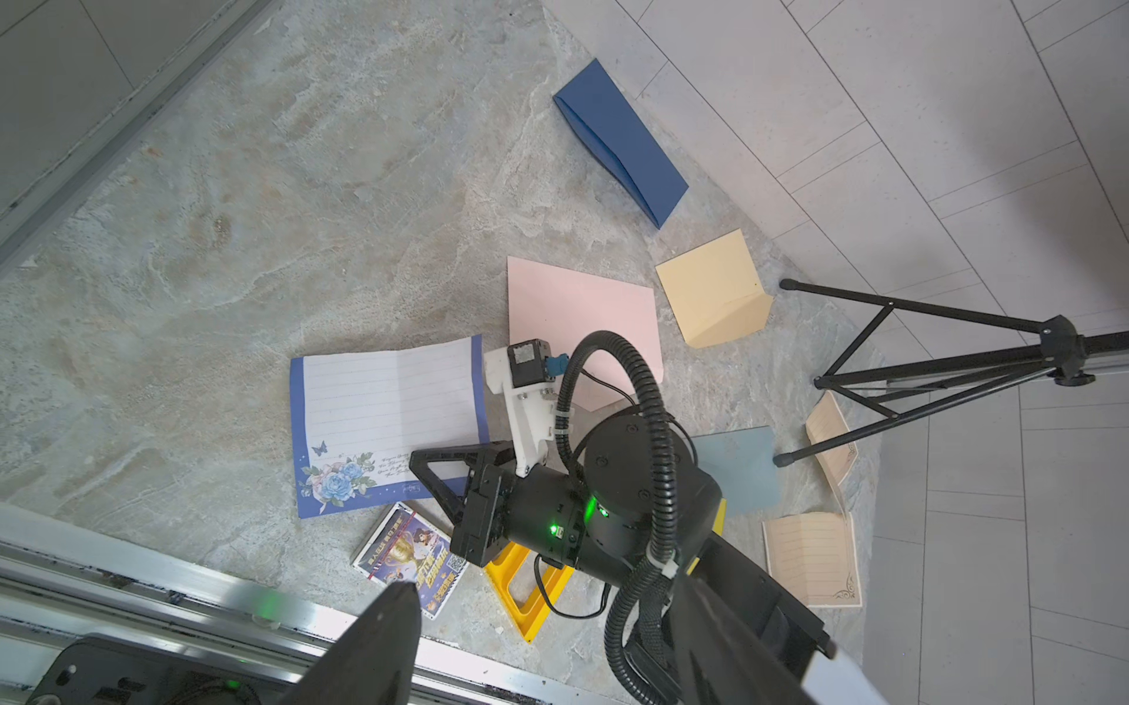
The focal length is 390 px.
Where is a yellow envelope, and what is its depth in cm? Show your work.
Pixel: (719, 299)
Edge pixels: (697, 248), (737, 338)
Apparent size = sqrt((737 - 697)**2 + (338 - 248)**2) = 98 px
Real size ~ 14.4 cm
Distance from the camera = focal length * real size / apparent size = 390 * 14.4 / 98 = 57.3 cm
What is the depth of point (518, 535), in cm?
26.5
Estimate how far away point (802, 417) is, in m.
0.66
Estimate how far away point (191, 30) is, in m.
0.34
